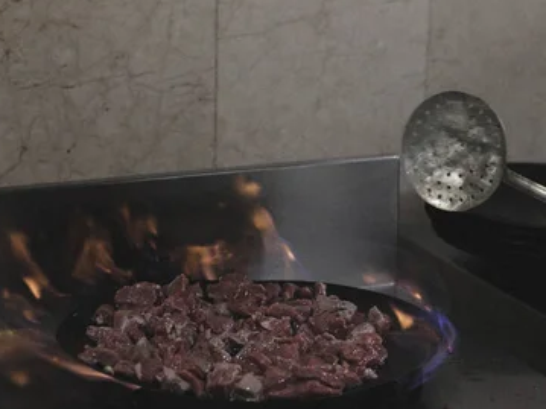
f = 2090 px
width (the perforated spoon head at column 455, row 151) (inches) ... 5.1
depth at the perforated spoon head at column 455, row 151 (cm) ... 227.7
